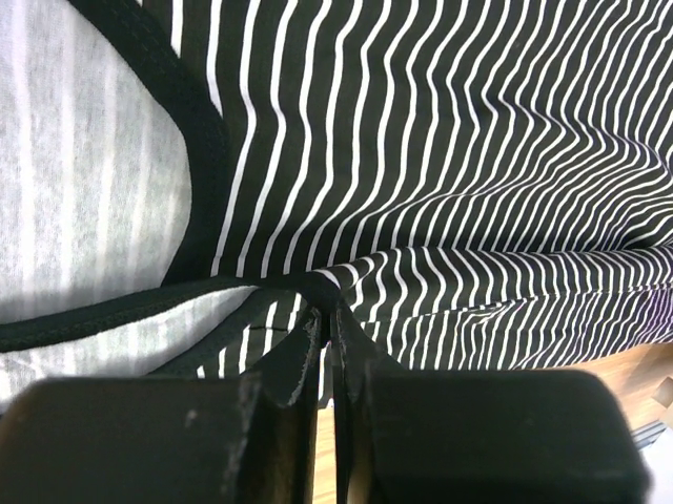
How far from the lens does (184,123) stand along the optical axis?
0.388 ft

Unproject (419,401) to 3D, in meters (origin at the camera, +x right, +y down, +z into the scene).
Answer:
(0.007, 0.013, 0.035)

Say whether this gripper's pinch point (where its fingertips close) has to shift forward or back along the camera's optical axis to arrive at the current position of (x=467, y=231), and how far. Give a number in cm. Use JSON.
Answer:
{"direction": "forward", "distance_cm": 5.4}

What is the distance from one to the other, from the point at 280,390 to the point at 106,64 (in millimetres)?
94

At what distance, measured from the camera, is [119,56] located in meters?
0.105

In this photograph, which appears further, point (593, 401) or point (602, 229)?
point (602, 229)

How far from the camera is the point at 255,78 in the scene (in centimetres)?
12.2

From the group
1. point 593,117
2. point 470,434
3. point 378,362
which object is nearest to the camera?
point 470,434

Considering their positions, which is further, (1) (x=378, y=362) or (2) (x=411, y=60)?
(2) (x=411, y=60)

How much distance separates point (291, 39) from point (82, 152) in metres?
0.067

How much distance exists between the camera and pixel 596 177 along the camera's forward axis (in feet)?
0.718

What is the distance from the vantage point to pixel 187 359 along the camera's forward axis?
0.475ft

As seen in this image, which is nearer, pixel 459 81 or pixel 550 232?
pixel 459 81

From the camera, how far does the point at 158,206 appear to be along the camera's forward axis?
0.424 feet

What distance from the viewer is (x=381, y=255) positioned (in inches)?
7.01

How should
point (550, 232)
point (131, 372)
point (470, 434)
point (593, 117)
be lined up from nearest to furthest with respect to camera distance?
point (470, 434) → point (131, 372) → point (593, 117) → point (550, 232)

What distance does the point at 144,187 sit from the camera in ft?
0.408

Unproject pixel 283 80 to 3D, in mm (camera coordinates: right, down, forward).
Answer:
(-17, -53, 126)

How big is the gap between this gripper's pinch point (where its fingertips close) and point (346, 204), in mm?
38

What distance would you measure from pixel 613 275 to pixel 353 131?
8.11 inches

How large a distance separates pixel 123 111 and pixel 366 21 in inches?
3.05

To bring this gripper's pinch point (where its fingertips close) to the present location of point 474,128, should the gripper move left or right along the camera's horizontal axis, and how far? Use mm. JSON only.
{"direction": "right", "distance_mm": 57}

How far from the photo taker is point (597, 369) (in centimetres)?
38.6

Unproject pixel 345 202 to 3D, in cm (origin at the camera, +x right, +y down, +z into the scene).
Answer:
(0.3, -2.0, 15.5)

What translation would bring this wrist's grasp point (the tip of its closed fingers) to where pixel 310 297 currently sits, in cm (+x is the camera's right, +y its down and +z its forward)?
(-0.6, -0.2, 0.1)

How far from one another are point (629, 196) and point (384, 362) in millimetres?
234

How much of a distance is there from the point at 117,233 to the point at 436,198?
123 millimetres
